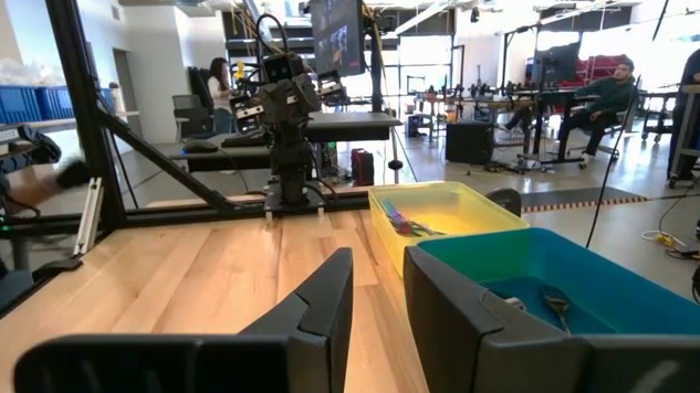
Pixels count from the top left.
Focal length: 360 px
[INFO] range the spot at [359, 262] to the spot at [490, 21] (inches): 205.4
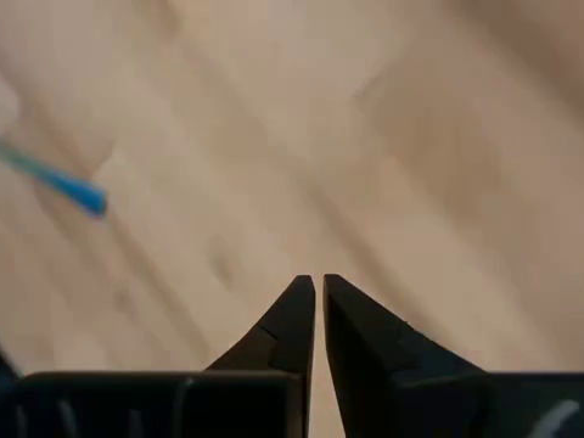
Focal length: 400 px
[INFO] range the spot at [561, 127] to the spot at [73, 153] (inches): 12.1
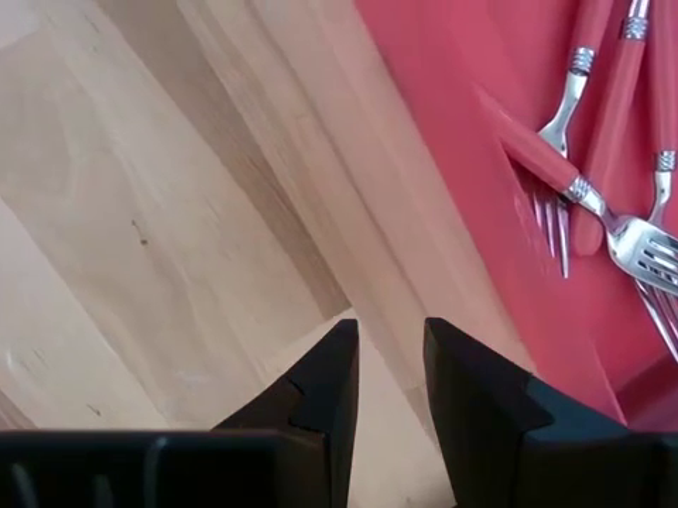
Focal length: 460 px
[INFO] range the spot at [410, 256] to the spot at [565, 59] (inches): 4.5
